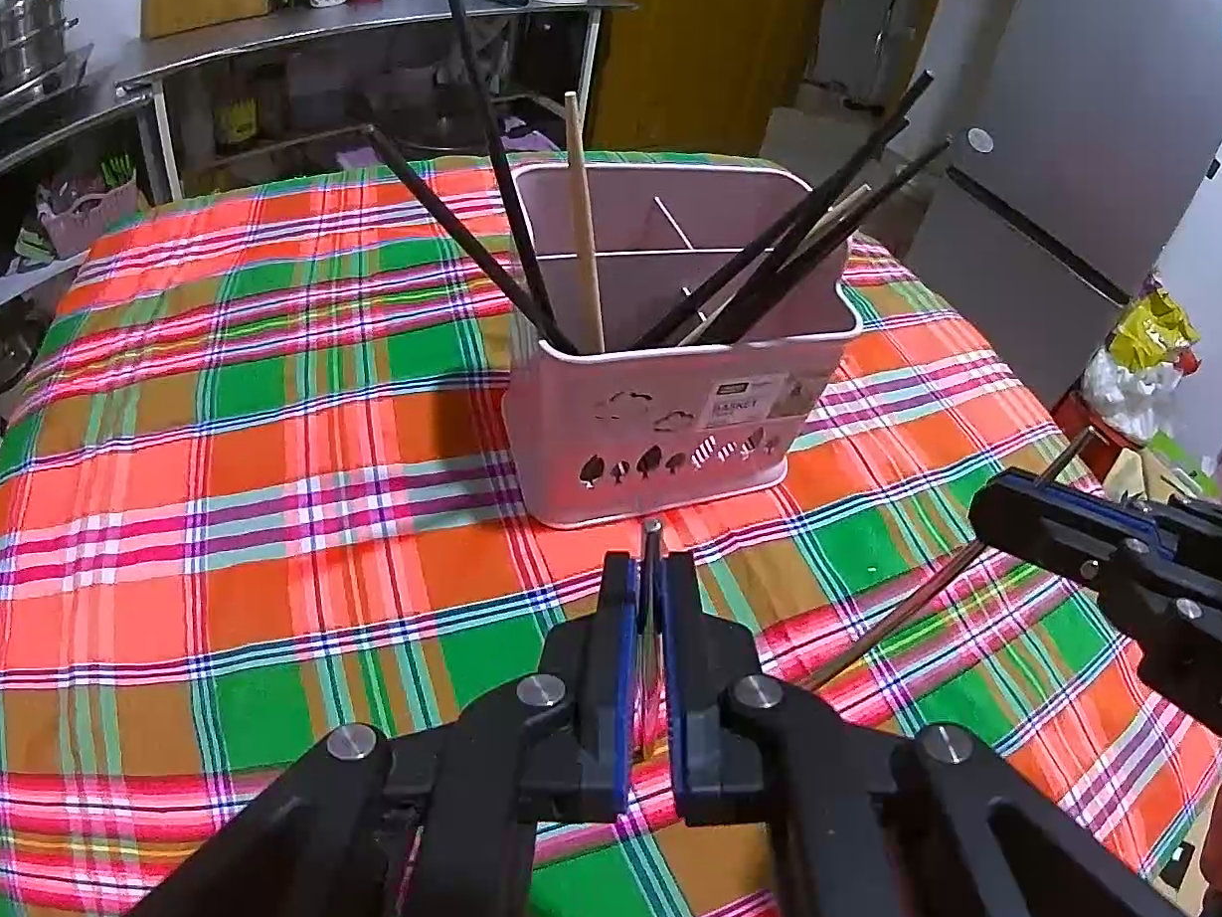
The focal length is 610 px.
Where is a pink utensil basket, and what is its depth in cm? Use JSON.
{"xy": [612, 436], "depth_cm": 26.0}
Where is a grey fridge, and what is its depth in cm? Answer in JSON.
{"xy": [1071, 86], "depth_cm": 83.7}
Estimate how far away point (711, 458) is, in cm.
30.1
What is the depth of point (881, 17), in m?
3.212
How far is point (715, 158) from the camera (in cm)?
65.4
